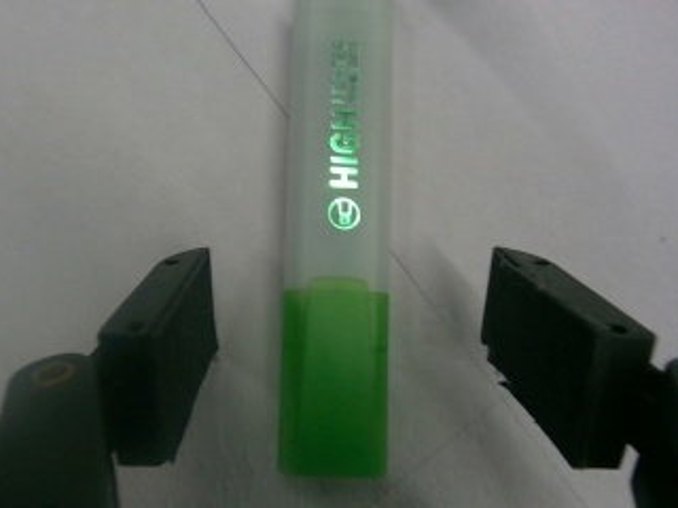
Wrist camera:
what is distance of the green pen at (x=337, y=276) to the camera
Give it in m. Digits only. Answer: 0.100
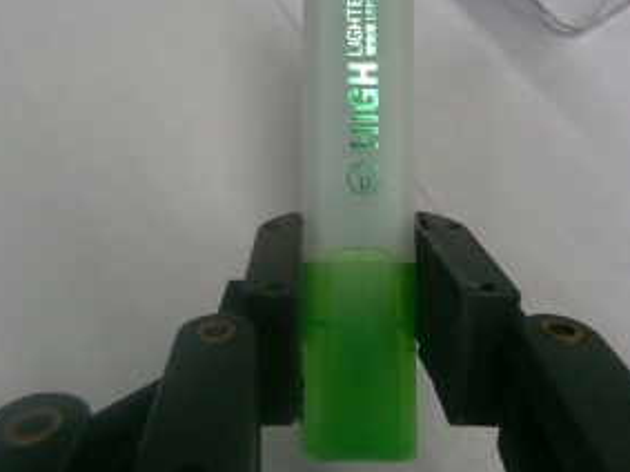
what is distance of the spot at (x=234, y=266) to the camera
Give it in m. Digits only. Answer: 0.145
